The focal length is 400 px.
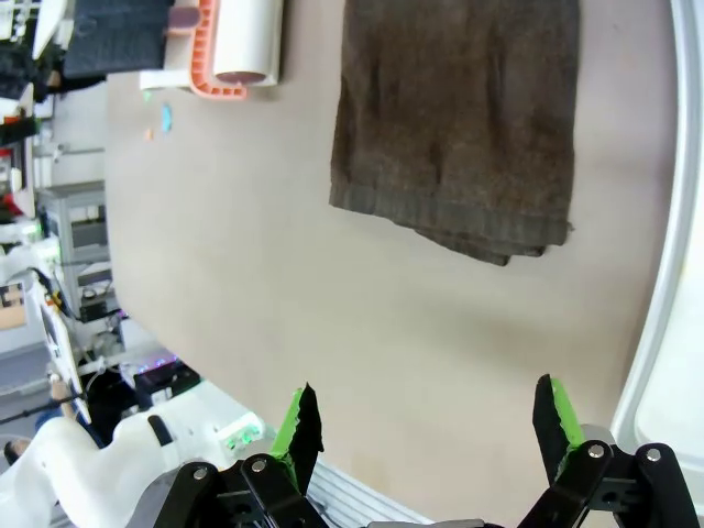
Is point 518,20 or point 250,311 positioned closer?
point 518,20

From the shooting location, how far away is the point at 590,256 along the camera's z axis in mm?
191

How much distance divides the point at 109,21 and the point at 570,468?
0.355 m

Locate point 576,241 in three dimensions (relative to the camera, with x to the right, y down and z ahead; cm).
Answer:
(12.6, -1.9, 19.4)

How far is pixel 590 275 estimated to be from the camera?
192 millimetres

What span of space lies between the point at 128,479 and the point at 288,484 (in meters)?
0.595

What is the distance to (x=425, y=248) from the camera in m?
0.255

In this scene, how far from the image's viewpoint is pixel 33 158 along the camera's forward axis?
1.308m

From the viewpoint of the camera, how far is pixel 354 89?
0.816 feet

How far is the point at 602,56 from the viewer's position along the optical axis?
0.521 feet

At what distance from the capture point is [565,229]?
19.4cm

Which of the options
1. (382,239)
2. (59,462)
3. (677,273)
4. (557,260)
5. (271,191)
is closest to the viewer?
(677,273)

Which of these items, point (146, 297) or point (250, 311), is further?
point (146, 297)

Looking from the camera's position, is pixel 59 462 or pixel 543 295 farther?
pixel 59 462

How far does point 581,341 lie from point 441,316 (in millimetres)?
92

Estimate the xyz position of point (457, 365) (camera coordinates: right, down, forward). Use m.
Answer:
(0.075, 0.060, 0.259)

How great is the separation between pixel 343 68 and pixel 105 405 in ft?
7.804

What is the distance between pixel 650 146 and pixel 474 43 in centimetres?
11.3

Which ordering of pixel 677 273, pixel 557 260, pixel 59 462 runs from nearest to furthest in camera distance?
1. pixel 677 273
2. pixel 557 260
3. pixel 59 462

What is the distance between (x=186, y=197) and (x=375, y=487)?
0.365 meters

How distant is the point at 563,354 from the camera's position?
21.0cm

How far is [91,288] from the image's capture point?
5.676 feet

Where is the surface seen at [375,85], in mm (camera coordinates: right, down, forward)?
(19, -123, 240)
